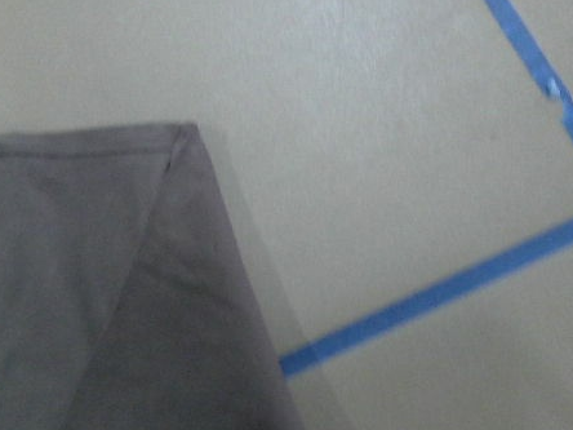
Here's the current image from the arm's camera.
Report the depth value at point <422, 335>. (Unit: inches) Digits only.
10.2
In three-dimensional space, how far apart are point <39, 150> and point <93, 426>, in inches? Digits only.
5.6
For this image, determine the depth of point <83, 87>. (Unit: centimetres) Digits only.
32.2
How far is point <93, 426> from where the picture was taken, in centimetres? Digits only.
26.7
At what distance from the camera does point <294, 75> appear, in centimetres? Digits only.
30.2
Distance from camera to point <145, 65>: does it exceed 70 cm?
No.
